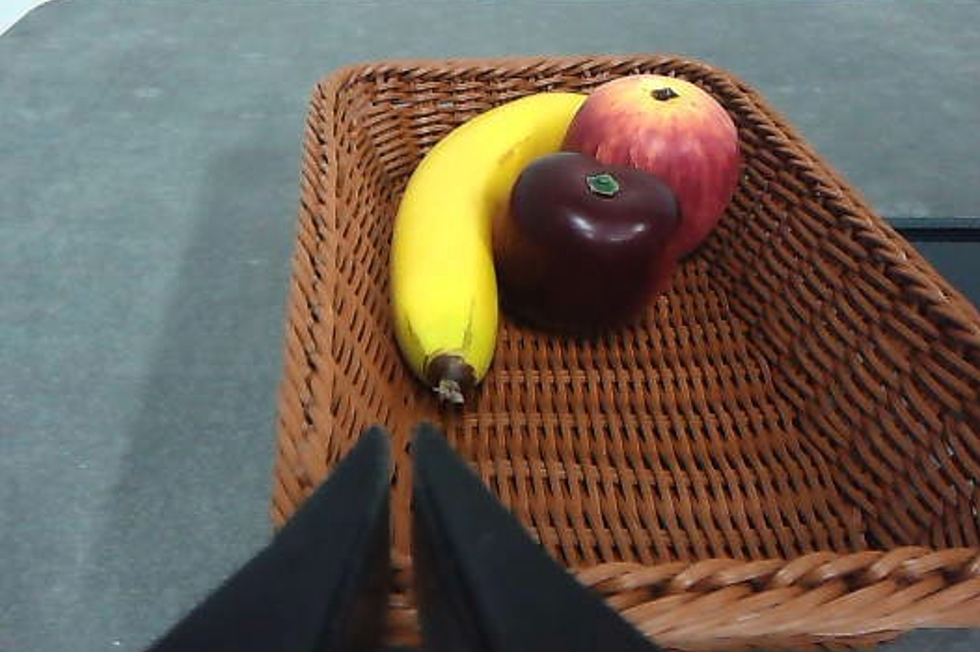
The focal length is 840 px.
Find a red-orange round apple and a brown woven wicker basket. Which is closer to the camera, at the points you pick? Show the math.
Red-orange round apple: at (654, 123), depth ≈ 31.6 cm
Brown woven wicker basket: at (753, 464), depth ≈ 26.0 cm
Depths: 26.0 < 31.6
Answer: brown woven wicker basket
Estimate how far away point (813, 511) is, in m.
0.246
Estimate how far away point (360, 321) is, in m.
0.264
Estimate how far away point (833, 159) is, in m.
0.456
